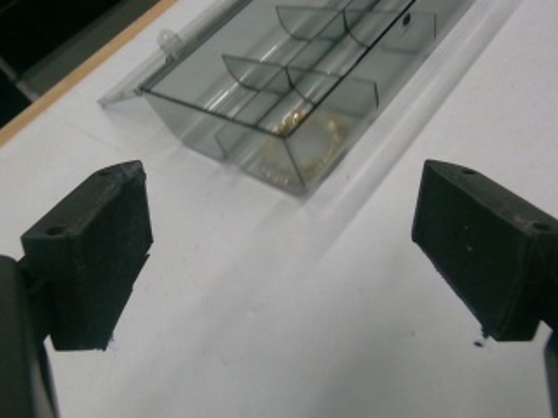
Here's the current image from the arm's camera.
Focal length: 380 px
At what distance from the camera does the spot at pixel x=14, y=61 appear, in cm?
133cm
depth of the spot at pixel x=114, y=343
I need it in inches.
7in
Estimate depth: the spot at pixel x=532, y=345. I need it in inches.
5in
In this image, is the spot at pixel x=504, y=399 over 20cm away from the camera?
No
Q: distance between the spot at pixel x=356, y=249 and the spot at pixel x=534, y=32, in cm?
16cm
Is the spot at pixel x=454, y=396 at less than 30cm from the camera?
Yes
